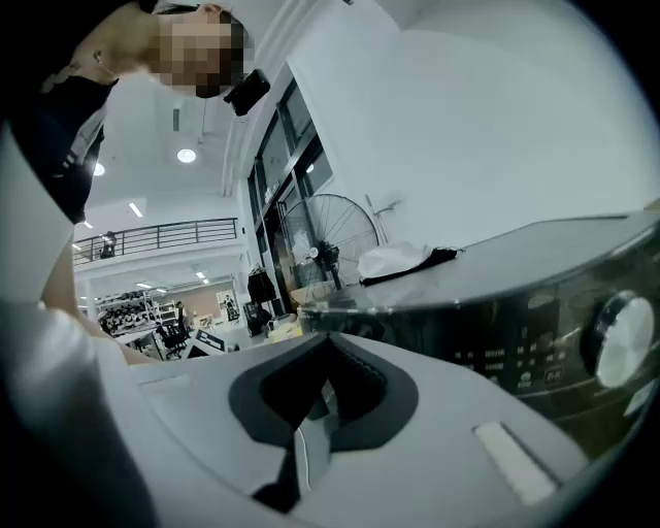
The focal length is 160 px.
How far is the surface at <193, 232> away from the surface at <199, 236>?
Around 0.25 metres.
What distance is the surface at <193, 232> from the camera at?
About 4.01 metres from the camera.
For this photo, is the surface at <201, 145> or the surface at <199, 236> closer to the camera?
The surface at <201, 145>.
the camera and the surface at <185, 244> less than 6.2 metres apart? (Y/N)
Y
Distance of the surface at <196, 217> from the lens?
About 4.17 metres from the camera.
